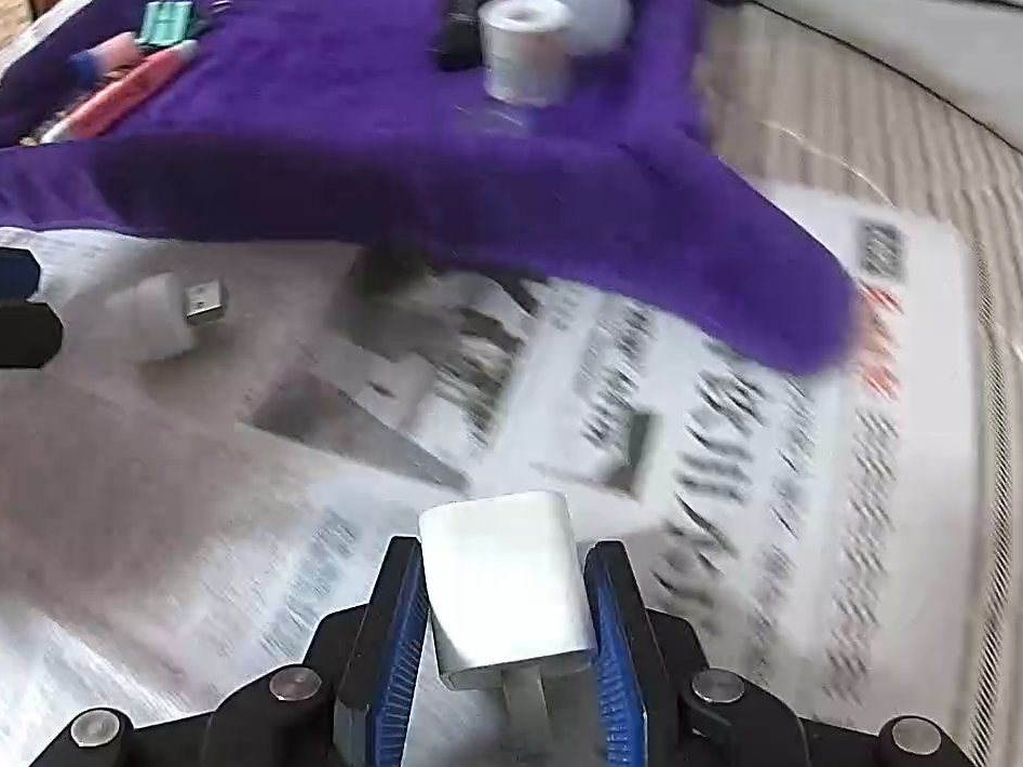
Tell me if the white plug-like block near column 508, row 602 is wider than 2 inches. (Y/N)
Answer:
N
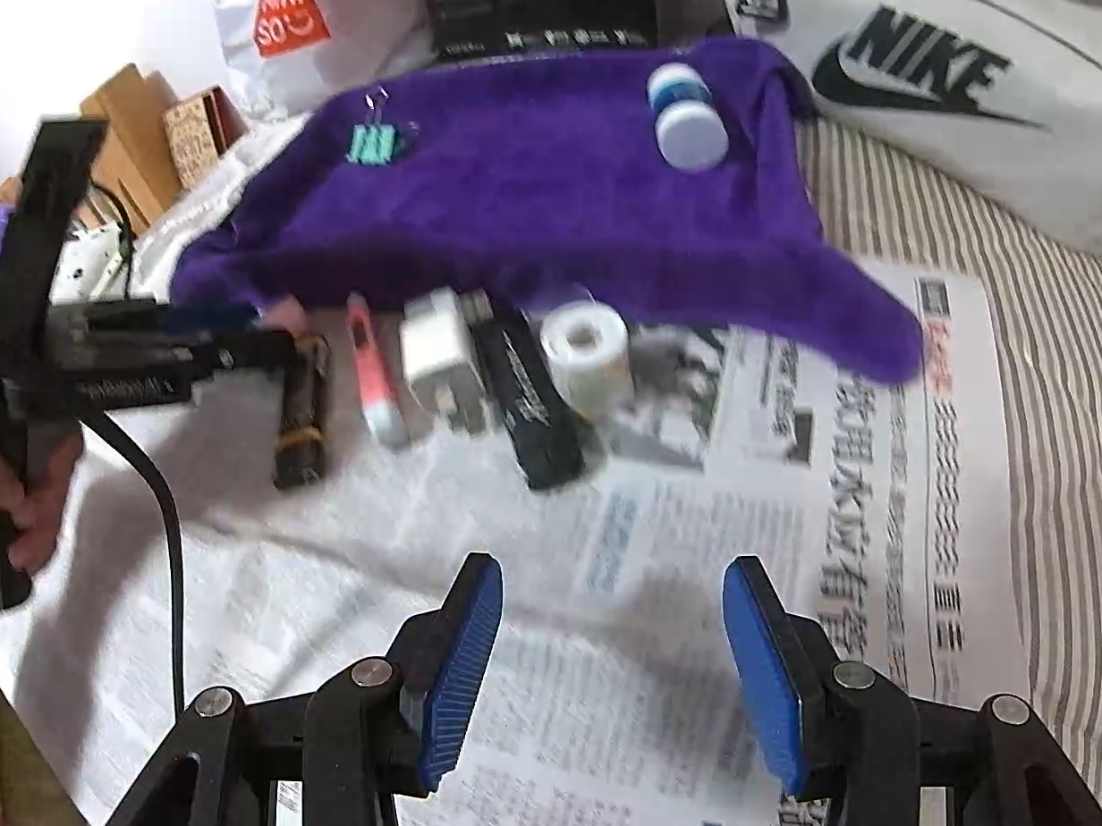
Tell me if the white tape roll near column 584, row 338 is wider than 1.5 inches. (Y/N)
Answer:
N
